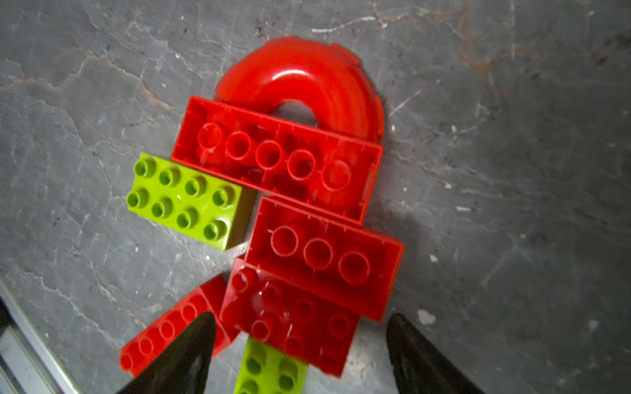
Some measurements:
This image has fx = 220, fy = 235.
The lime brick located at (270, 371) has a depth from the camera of 103 millimeters.
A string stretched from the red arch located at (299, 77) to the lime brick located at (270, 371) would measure 133 millimeters.
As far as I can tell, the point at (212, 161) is 110 millimeters from the camera.
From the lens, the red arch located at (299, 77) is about 109 millimeters away.
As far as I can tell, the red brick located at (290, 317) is 100 millimeters from the camera.
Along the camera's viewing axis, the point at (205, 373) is 85 millimeters out.
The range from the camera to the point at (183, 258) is 137 millimeters.
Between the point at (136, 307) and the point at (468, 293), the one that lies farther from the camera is the point at (136, 307).
